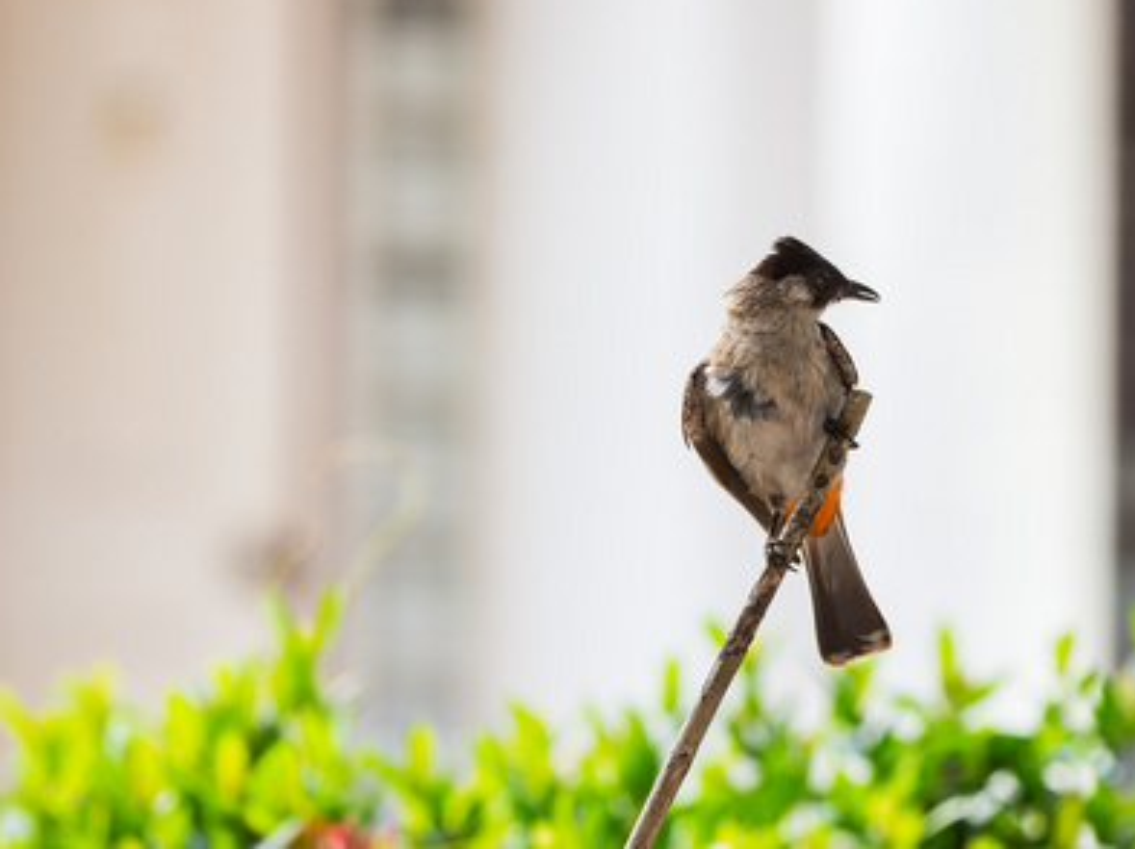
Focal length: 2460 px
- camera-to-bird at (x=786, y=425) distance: 37.4 inches
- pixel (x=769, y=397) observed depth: 37.2 inches
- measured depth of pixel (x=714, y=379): 37.5 inches
